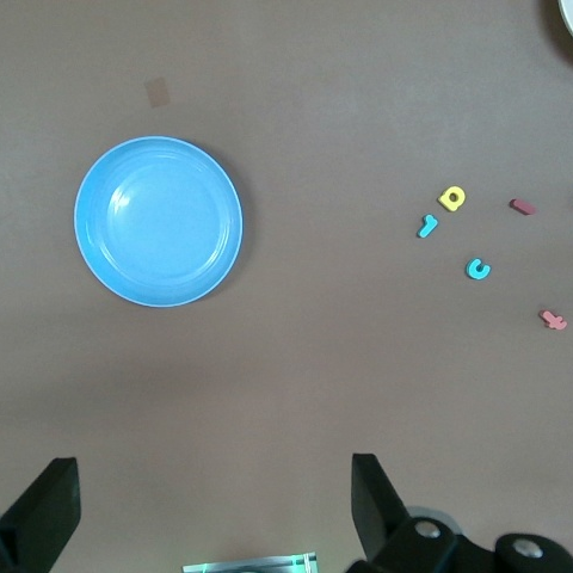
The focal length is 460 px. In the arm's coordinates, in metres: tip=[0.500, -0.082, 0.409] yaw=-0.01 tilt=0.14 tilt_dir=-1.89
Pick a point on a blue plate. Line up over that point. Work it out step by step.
Blue plate: at (156, 211)
Going straight down, the gripper lands at: (253, 266)
Offset right in the picture ≈ -0.115 m
Offset up in the picture ≈ 0.069 m
Picture right, in the arm's axes = (cos(yaw), sin(yaw)) = (cos(-0.01), sin(-0.01)) = (1.000, -0.010)
Picture up, in the arm's axes = (-sin(yaw), cos(yaw)) = (0.010, 1.000)
Move = offset right × picture right + offset up × picture up = -0.115 × (1.000, -0.010) + 0.069 × (0.010, 1.000) = (-0.114, 0.070) m
Target = tip + move = (0.500, -0.082) + (-0.114, 0.070) = (0.386, -0.012) m
Length of the move = √((-0.114)² + 0.070²) = 0.134 m
Already lined up (within 0.02 m)? 0.134 ≥ 0.02, so no
